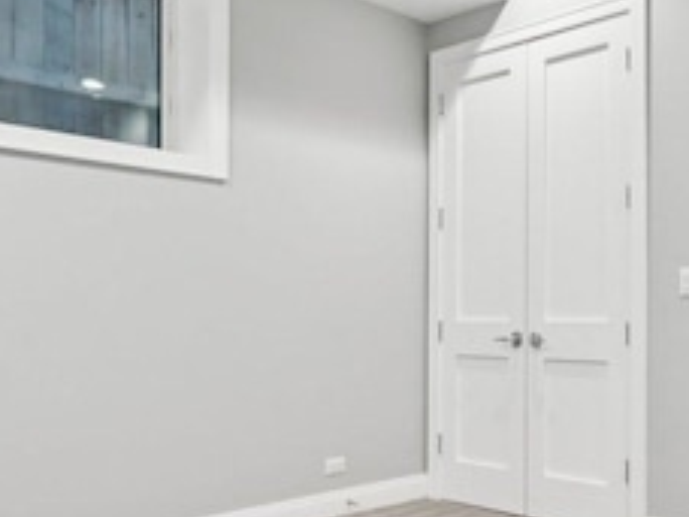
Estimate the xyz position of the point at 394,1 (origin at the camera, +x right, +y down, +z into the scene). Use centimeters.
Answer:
(32, -142, 463)

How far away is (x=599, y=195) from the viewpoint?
3.89 m

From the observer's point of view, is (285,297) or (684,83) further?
(285,297)

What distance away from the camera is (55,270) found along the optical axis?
11.6 feet

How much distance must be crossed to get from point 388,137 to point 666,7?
1.68 metres

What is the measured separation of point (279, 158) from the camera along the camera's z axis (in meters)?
4.25

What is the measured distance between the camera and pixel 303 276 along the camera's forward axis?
14.1 feet

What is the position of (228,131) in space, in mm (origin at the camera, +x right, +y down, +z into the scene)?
(-510, -592, 4042)

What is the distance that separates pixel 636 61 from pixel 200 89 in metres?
2.07

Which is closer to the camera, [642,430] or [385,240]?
[642,430]

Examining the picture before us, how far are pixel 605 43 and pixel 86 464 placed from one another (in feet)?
9.95

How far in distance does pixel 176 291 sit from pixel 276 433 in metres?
0.86

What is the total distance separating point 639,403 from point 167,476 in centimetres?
217

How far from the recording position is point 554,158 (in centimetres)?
412

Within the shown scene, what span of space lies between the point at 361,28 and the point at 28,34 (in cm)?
170

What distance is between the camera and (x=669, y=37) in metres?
3.64

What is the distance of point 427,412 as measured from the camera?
4.70m

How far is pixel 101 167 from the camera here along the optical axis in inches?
145

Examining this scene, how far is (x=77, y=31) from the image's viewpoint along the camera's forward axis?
12.9 ft

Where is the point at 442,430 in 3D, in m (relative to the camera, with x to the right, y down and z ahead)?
(0.59, 0.99, 4.60)
